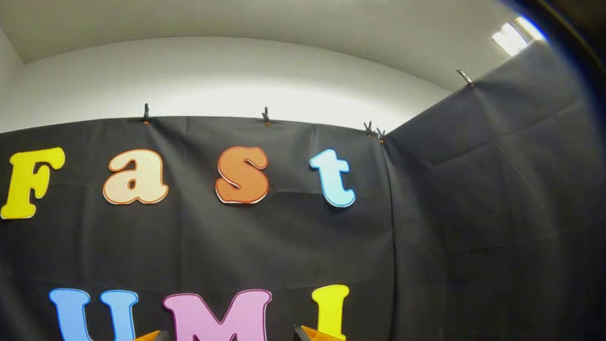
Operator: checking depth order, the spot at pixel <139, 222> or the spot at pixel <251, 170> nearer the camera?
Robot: spot at pixel <139, 222>
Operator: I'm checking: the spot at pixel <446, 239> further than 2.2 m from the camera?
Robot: no
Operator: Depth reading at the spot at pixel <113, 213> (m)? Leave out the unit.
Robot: 0.661
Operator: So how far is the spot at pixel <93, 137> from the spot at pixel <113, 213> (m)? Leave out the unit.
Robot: 0.370
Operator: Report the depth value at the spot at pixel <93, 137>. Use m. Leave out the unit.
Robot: 0.737
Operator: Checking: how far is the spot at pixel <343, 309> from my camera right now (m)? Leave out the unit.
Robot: 0.835
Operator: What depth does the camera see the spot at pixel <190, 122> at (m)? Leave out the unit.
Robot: 0.926
